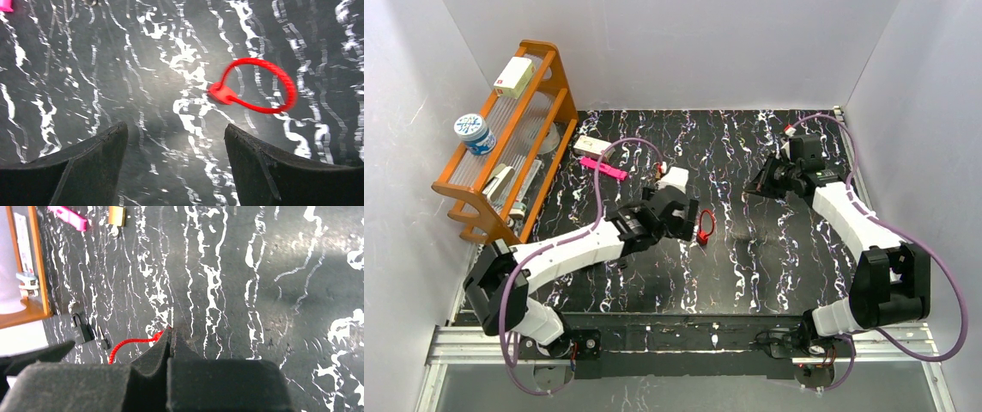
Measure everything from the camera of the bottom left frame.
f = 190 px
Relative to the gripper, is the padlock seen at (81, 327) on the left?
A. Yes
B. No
A. Yes
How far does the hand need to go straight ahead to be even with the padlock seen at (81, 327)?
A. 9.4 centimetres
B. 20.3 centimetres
B. 20.3 centimetres
